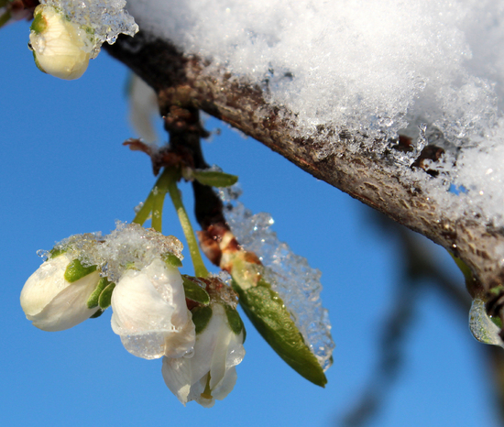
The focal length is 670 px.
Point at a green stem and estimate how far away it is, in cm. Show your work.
Location: (185, 224)
Opposite edges: (166, 169), (203, 277)
Span in the image = sqrt((203 - 166)**2 + (277 - 169)**2) = 114 px
True span ~ 1.2 cm
Depth = focal length * true span / span in the image = 670 * 1.2 / 114 = 7.1 cm
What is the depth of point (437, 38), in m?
0.058
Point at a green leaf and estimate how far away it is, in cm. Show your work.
Location: (279, 330)
Opposite edges: (234, 280), (323, 386)
Span in the image = sqrt((323 - 234)**2 + (386 - 280)**2) = 138 px
True span ~ 1.3 cm
Depth = focal length * true span / span in the image = 670 * 1.3 / 138 = 6.3 cm
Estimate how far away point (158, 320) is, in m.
0.056
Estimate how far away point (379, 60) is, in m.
0.058
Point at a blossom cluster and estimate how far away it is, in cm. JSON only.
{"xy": [143, 306], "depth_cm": 5.5}
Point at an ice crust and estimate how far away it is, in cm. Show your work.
Location: (283, 274)
Opposite edges: (228, 190), (331, 362)
Span in the image = sqrt((331 - 228)**2 + (362 - 190)**2) = 200 px
True span ~ 2.0 cm
Depth = focal length * true span / span in the image = 670 * 2.0 / 200 = 6.7 cm
